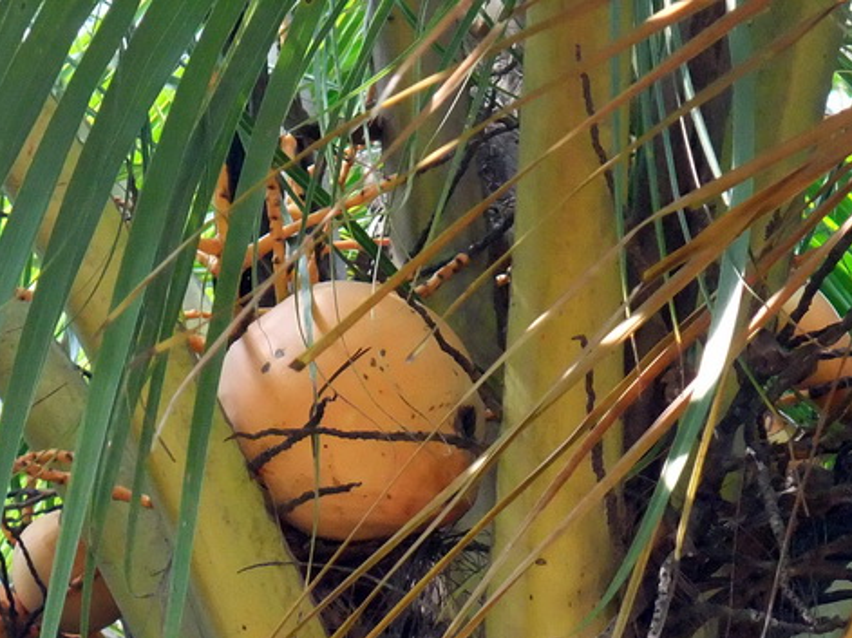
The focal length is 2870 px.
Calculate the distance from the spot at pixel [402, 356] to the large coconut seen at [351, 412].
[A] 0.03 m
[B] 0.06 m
[B]
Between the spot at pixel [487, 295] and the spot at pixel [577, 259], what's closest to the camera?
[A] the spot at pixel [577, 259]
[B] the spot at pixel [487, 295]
[A]
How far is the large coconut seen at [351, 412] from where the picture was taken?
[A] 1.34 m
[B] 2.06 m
[B]
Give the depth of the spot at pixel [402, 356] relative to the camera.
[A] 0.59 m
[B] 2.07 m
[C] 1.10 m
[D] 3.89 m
[B]
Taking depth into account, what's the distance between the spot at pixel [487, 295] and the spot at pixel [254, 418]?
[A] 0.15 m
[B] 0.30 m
[B]
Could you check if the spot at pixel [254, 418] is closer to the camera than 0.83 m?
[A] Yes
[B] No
[B]
